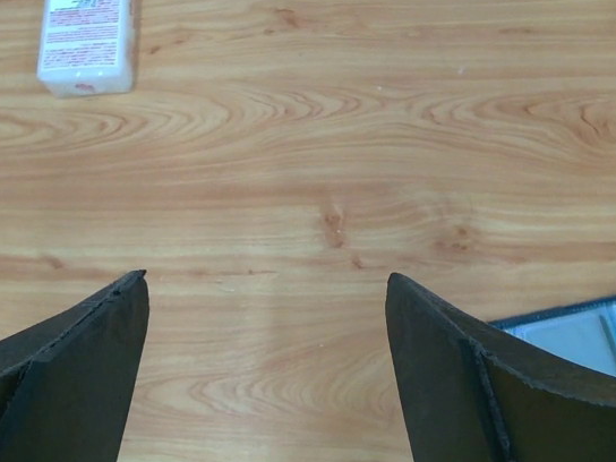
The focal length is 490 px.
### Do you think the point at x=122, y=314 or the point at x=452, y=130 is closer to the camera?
point at x=122, y=314

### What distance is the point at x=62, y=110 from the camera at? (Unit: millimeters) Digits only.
384

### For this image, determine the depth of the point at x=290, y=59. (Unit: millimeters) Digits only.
392

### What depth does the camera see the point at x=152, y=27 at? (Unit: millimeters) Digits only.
400

